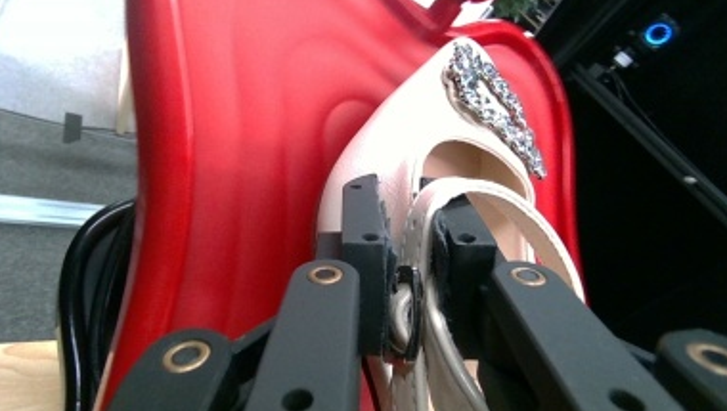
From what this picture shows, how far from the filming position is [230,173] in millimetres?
142

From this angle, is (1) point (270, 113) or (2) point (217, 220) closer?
(2) point (217, 220)

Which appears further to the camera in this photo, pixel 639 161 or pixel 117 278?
pixel 639 161

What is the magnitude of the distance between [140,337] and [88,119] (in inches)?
63.39

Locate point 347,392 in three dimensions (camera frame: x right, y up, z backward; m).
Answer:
(-0.002, -0.023, -0.051)

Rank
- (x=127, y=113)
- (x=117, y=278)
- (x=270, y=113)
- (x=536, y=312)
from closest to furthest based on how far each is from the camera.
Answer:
(x=536, y=312)
(x=270, y=113)
(x=117, y=278)
(x=127, y=113)

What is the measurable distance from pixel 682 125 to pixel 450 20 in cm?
117.1

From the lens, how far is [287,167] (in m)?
0.159

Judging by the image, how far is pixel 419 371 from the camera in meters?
0.086

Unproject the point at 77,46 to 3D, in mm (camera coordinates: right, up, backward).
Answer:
(-1135, 630, -1608)

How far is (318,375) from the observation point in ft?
0.175

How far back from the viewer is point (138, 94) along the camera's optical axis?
0.423 feet

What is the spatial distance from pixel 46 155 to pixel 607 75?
5.593 feet

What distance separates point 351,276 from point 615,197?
4.352 feet

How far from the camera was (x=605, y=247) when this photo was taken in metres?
1.202

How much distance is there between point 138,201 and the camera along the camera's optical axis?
4.94 inches

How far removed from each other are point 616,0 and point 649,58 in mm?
186

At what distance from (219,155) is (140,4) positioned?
0.174 feet

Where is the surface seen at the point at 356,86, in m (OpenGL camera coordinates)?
(-0.003, 0.054, -0.190)

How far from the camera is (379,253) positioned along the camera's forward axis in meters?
0.081

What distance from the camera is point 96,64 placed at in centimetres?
161.1

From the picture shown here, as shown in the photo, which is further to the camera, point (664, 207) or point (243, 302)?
point (664, 207)

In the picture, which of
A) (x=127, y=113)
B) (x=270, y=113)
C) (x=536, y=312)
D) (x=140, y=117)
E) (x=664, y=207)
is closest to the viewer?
(x=536, y=312)
